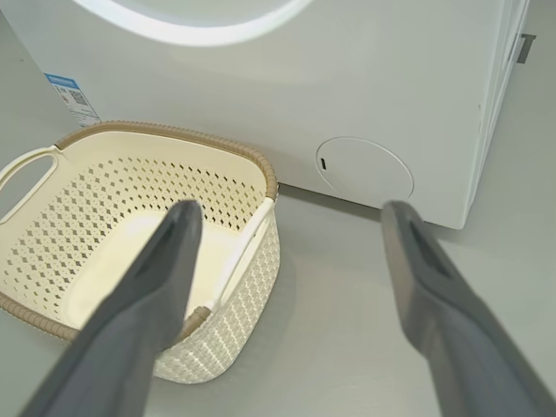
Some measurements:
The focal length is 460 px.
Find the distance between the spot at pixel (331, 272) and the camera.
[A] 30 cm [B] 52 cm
B
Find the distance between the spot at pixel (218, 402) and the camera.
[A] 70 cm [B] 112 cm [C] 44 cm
C
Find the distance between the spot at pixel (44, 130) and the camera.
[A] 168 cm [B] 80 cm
B
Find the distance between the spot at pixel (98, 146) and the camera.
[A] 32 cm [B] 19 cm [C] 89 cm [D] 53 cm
D
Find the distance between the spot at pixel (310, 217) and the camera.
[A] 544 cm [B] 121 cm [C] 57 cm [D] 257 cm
C
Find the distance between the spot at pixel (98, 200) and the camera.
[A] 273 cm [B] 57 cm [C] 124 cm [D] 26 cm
B
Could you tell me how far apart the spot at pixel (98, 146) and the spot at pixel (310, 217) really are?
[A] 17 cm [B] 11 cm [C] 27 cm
C
